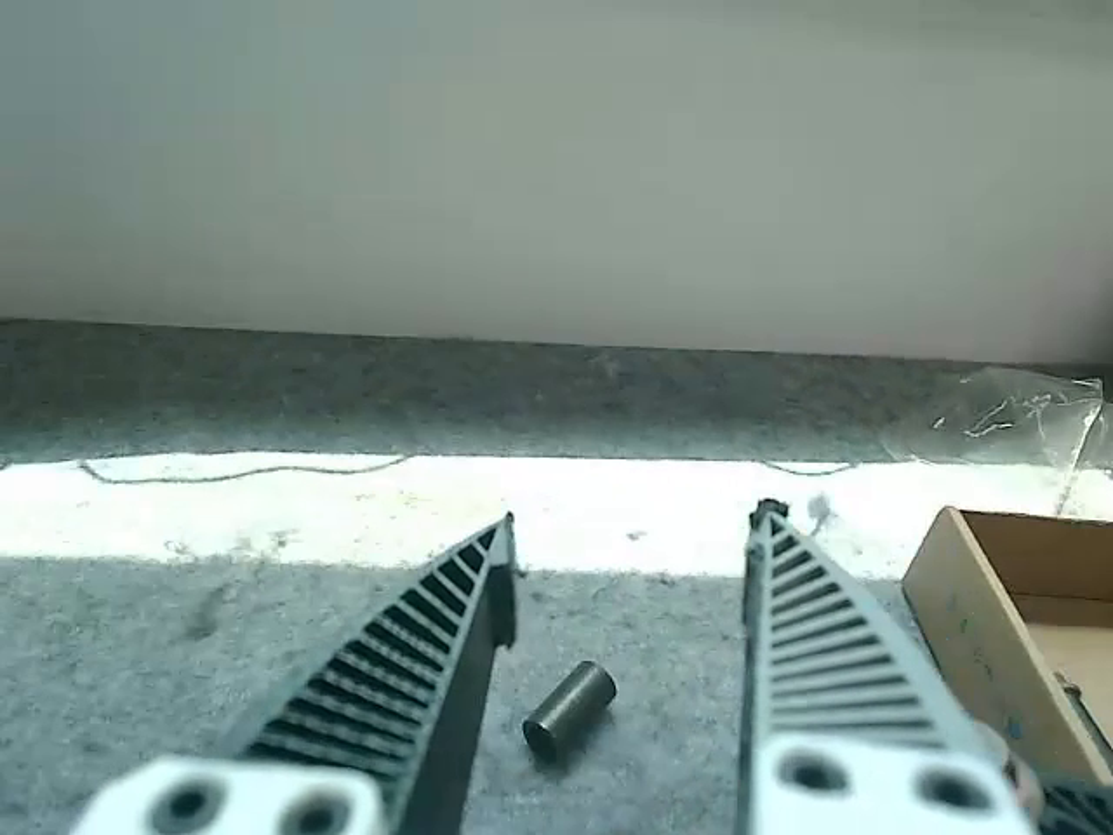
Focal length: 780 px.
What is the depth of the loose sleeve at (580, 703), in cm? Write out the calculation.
Actual size ≈ 3.7 cm
Edges: (532, 751), (609, 675)
Size in pixels = sqrt((609 - 532)^2 + (751 - 675)^2) = 108 px
Distance from the camera = focal length * actual size / size in pixels = 780 * 3.7 / 108 = 26.7 cm
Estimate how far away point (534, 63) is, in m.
0.416
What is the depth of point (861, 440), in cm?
45.9
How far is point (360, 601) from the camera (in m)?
0.320
